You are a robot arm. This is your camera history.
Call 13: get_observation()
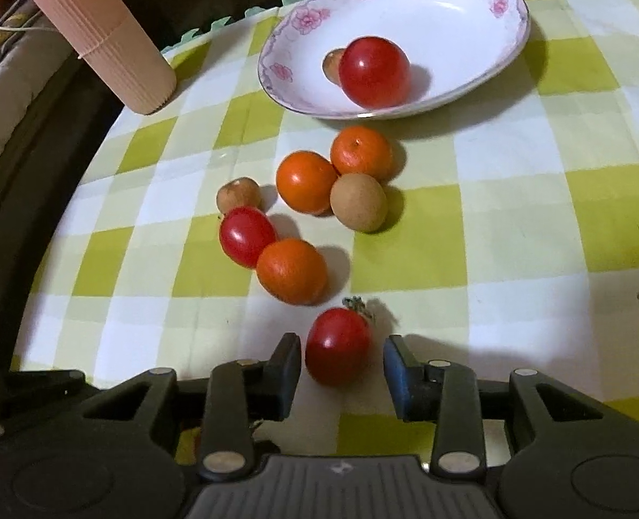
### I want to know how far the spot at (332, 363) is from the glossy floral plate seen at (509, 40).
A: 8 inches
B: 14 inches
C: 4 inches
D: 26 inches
A: 8 inches

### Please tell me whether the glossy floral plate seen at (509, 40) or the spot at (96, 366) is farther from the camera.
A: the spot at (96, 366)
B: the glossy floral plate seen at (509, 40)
A: the spot at (96, 366)

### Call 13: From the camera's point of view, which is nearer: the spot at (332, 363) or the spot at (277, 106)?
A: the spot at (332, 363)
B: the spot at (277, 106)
A: the spot at (332, 363)

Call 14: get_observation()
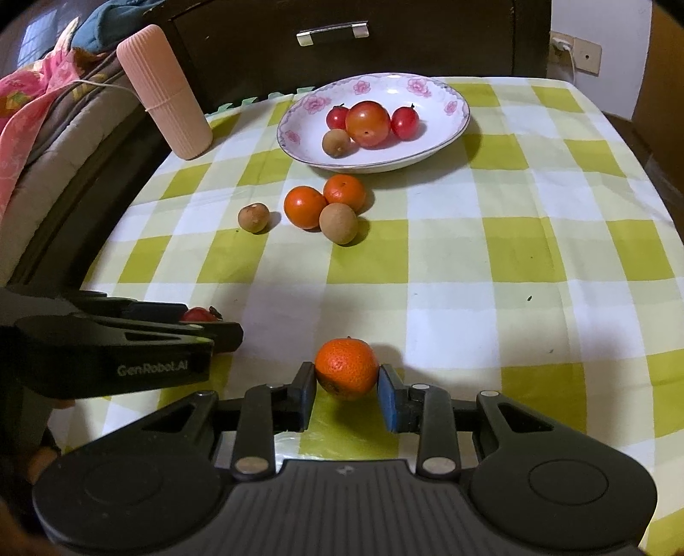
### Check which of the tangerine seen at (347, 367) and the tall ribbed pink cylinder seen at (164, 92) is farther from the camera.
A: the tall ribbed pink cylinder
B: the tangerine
A: the tall ribbed pink cylinder

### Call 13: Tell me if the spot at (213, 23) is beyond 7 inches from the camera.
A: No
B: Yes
B: Yes

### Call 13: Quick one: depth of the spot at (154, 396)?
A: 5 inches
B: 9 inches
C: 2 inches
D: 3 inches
D: 3 inches

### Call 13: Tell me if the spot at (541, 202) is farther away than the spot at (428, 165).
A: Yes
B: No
B: No

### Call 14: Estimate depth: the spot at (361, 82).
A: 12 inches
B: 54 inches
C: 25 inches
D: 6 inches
A: 12 inches

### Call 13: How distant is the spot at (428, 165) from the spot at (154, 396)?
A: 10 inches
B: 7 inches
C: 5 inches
B: 7 inches

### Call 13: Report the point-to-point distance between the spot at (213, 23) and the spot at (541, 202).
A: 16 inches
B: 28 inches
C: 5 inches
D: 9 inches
A: 16 inches

